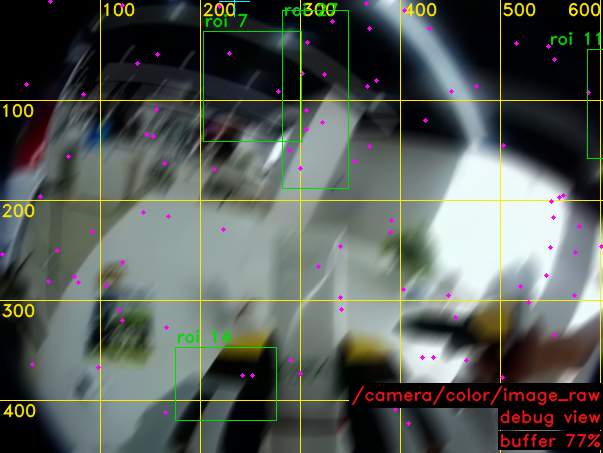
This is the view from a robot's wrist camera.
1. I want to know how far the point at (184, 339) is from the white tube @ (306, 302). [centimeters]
28.3 centimetres
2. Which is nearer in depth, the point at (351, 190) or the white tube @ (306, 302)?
the white tube @ (306, 302)
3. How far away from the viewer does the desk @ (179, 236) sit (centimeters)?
53.4 centimetres
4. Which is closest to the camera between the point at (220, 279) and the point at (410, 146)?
the point at (220, 279)
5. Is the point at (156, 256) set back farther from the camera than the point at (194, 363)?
yes
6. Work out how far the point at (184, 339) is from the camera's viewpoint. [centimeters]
25.8 centimetres
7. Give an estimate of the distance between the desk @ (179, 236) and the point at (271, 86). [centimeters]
403.3 centimetres
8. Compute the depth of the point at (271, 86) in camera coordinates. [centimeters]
299.1 centimetres
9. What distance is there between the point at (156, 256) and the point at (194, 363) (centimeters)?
31.0 centimetres
